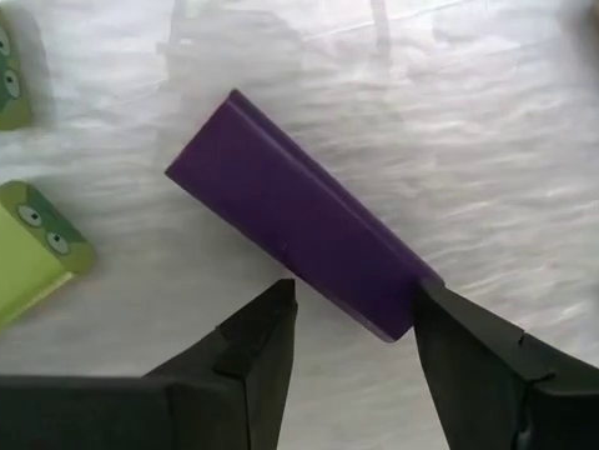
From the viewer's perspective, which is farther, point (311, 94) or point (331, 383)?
point (331, 383)

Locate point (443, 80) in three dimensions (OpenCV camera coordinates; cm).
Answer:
(3.8, -3.8, 10.5)

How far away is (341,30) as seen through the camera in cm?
9.7

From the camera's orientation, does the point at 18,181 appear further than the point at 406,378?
No

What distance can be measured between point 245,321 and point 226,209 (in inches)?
1.04

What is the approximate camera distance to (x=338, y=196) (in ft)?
0.313

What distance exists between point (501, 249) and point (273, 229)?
76 mm

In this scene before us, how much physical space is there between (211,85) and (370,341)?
0.089 m

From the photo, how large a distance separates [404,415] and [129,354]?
3.78 inches

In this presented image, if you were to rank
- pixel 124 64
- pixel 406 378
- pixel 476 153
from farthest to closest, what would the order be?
pixel 406 378 > pixel 476 153 > pixel 124 64

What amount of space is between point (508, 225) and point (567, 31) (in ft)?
0.179

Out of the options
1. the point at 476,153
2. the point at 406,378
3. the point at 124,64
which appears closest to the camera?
the point at 124,64

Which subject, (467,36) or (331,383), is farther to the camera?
(331,383)

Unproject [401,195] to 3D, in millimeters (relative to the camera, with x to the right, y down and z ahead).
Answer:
(29, -8, 114)

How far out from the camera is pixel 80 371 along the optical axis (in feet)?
0.381

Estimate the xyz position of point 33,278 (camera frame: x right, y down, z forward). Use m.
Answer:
(-0.059, 0.012, 0.089)

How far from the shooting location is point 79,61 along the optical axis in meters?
0.090

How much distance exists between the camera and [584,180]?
122 millimetres

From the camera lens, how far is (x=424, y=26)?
0.100 metres

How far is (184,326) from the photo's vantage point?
11.7 cm

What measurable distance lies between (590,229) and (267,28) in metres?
0.117

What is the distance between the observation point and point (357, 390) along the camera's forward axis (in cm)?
13.5

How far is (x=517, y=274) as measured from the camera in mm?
130
